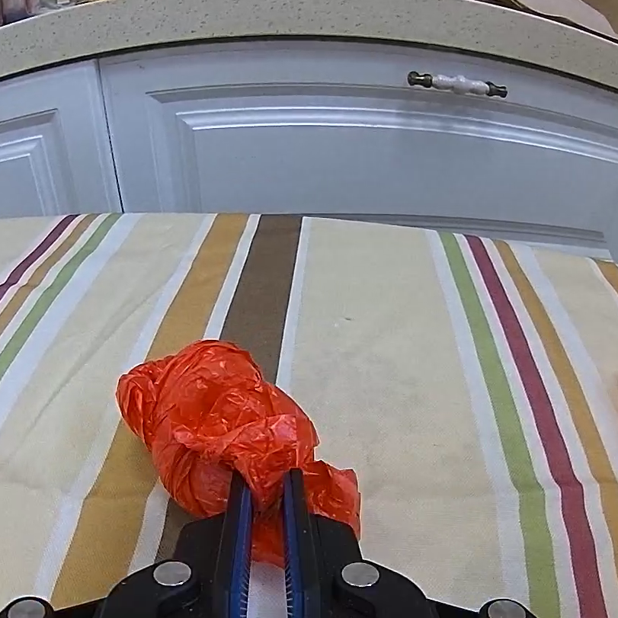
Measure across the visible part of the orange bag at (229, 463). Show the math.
Real span ≈ 4.3 cm
Opposite edges: (180, 504), (299, 407)
Apparent span = √((299 − 180)² + (504 − 407)²) = 154 px
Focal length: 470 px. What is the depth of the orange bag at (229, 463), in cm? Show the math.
Distance = focal length × real span ÷ apparent span = 470 × 4.3 ÷ 154 = 13.1 cm
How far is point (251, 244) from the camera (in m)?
0.295
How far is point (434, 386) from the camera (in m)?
0.200
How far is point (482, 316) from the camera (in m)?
0.238
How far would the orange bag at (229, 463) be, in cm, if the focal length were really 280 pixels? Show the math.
Distance = focal length × real span ÷ apparent span = 280 × 4.3 ÷ 154 = 7.8 cm
